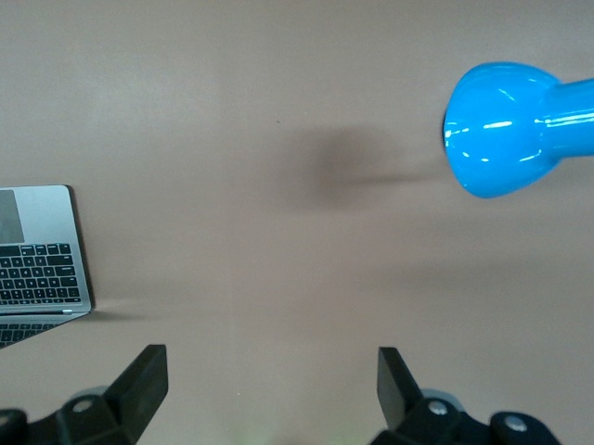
- the blue desk lamp located at (514,120) horizontal side vs hand: right
- lens-to-blue desk lamp located at (514,120) distance (metres): 0.27
